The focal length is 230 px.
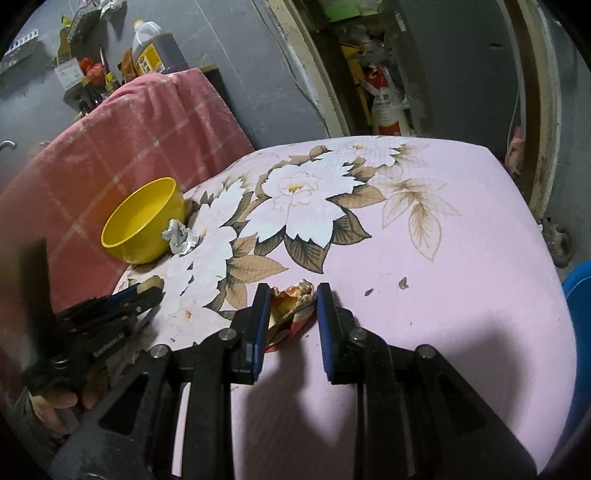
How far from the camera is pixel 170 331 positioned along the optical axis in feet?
0.526

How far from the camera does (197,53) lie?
1.462 ft

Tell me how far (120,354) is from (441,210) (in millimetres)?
286

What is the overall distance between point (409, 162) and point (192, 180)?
1.305ft

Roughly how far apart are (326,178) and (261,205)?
0.217 ft

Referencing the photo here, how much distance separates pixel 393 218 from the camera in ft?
0.416

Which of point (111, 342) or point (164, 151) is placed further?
point (164, 151)

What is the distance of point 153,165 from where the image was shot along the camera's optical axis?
0.334 meters

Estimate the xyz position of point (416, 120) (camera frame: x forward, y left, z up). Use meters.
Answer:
(1.028, -0.712, 0.645)

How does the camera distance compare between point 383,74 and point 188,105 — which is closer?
point 188,105

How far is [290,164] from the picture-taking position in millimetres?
223

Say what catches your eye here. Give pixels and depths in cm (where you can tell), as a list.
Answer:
- yellow bowl (144, 222)
- crumpled red-and-gold wrapper (290, 308): 11.7 cm
- cloth (462, 295): 8.1 cm
- pink plaid blanket (129, 129): 28.3 cm
- blue basin (580, 295)

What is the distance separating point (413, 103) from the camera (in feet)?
3.136

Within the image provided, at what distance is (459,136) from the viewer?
71.1 cm

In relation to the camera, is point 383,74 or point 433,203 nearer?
point 433,203

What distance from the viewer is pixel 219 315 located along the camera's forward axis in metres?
0.160

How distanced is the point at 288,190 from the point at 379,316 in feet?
0.432

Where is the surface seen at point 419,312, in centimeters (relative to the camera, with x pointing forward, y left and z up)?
(8.8, -5.9, -3.6)
